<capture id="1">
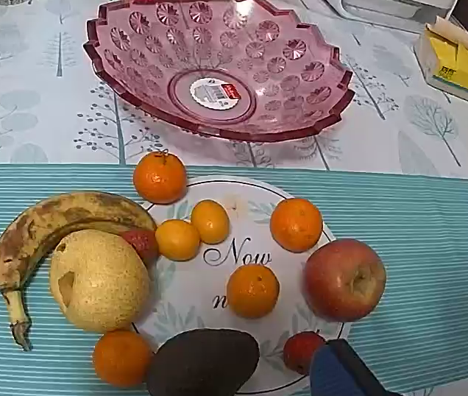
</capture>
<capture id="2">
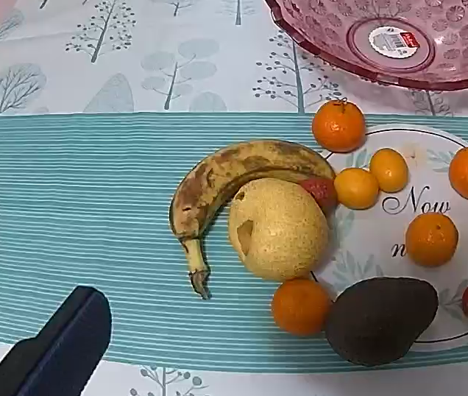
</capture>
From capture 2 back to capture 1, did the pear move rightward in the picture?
no
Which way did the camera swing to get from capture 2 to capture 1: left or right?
right
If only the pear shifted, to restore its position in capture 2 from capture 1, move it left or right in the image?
right
